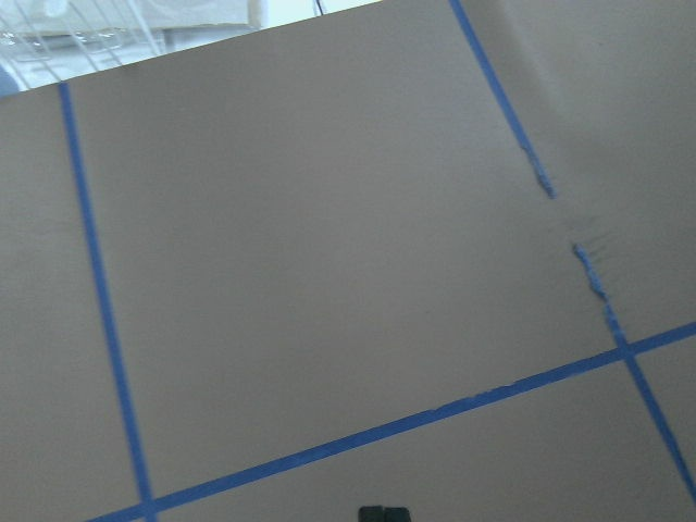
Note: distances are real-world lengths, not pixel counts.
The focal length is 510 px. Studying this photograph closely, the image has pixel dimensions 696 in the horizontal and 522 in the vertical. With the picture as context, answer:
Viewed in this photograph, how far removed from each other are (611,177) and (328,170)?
26.0 centimetres

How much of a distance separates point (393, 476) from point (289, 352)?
12.7 cm

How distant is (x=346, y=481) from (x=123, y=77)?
0.429 metres

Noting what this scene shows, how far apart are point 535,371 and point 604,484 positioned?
0.097 meters

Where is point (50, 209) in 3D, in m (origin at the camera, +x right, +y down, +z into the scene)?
(-0.270, -0.050, 0.458)

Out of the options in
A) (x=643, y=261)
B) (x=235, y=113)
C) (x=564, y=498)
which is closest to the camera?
(x=564, y=498)

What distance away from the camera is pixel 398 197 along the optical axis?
1.507ft

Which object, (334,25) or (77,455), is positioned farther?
(334,25)

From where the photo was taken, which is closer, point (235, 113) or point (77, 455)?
point (77, 455)

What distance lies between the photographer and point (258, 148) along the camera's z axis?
47.5cm

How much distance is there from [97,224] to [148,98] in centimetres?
13.5

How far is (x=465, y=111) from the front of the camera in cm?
48.5

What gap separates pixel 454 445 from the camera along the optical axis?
399 mm

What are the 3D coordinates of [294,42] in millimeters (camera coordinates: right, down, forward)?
(-55, -223, 509)

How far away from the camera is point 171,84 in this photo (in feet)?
1.627

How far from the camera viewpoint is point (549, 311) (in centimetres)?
42.8

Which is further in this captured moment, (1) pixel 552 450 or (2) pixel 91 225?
(2) pixel 91 225

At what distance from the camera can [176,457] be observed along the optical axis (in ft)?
1.305

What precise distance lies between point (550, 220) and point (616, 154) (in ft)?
0.309

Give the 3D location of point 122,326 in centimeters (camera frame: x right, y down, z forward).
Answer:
(-19.1, 5.3, 42.7)

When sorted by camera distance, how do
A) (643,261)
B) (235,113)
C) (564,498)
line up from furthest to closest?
(235,113) → (643,261) → (564,498)

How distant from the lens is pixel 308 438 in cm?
40.1

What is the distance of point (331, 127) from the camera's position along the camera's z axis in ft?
1.577
